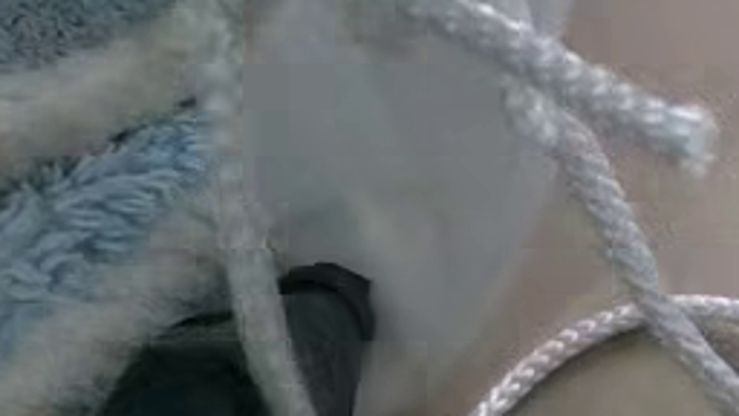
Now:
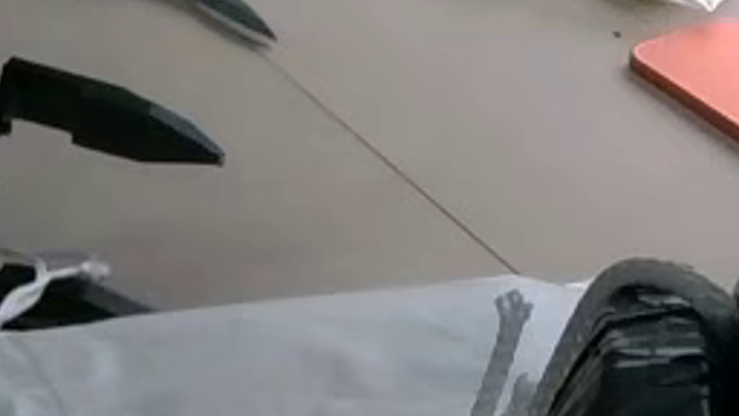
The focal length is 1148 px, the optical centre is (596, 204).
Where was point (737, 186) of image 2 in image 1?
out of view
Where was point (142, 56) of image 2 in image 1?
out of view
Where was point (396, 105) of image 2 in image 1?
out of view
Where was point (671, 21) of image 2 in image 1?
out of view
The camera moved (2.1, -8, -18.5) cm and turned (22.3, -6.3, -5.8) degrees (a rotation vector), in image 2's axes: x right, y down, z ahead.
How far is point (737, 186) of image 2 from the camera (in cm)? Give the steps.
Same point in image 1: out of view, so can't triangulate
Depth ≈ 50.4 cm
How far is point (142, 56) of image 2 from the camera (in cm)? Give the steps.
Same point in image 1: out of view, so can't triangulate
Depth ≈ 56.1 cm
